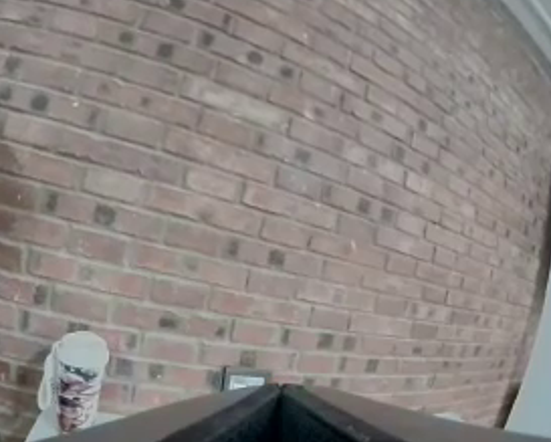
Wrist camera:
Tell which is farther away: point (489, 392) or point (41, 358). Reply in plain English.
Point (489, 392) is further away.
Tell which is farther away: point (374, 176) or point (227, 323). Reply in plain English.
Point (374, 176) is further away.
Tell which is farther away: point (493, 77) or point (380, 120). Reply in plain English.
Point (493, 77) is further away.
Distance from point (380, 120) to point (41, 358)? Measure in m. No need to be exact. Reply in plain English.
Estimated: 0.94 meters.
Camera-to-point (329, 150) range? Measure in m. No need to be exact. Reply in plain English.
That's 0.69 meters.
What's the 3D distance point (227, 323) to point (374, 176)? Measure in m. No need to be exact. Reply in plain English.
I'd say 0.50 meters.
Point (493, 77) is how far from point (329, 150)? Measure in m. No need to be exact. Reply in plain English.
Best guess: 0.86 meters.
